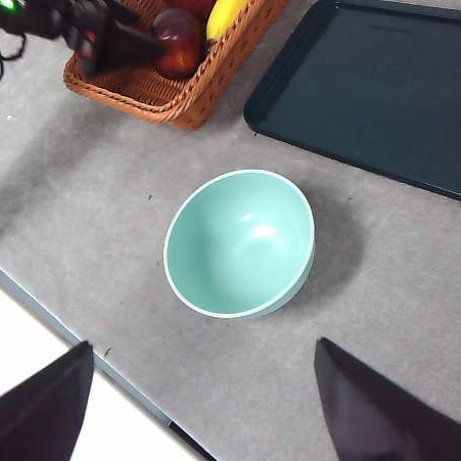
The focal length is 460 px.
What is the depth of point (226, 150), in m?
0.452
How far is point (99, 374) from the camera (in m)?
0.412
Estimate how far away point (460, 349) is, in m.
0.301
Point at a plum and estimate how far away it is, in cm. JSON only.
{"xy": [179, 46], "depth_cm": 45.7}
